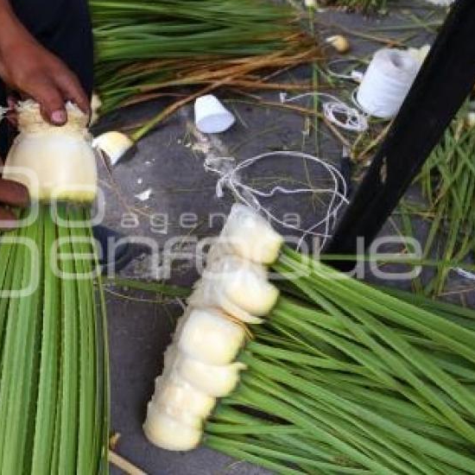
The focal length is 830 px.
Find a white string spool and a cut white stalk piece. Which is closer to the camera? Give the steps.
White string spool: at (387, 82), depth ≈ 113.2 cm
Cut white stalk piece: at (53, 156), depth ≈ 76.6 cm
Comparison: 76.6 < 113.2
Closer to the camera: cut white stalk piece
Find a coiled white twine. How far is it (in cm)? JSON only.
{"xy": [257, 194], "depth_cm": 109.9}
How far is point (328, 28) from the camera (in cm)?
136.7
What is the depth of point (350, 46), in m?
1.33
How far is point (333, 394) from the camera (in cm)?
76.6
